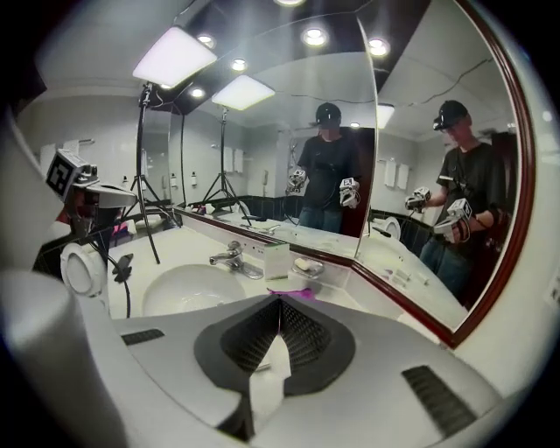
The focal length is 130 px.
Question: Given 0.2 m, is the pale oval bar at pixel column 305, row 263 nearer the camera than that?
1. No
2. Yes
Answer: 1.

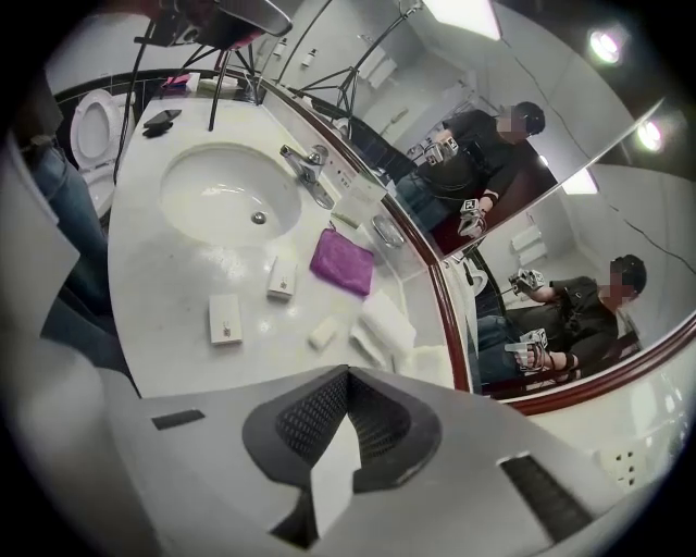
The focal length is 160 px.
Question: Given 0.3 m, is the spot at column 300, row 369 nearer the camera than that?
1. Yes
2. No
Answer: 1.

